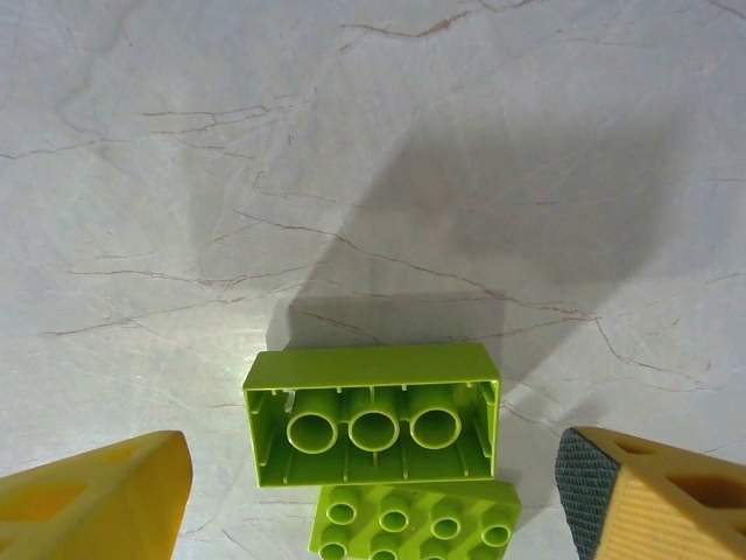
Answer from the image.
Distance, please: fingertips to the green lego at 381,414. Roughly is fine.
0.03 m from the fingertips.
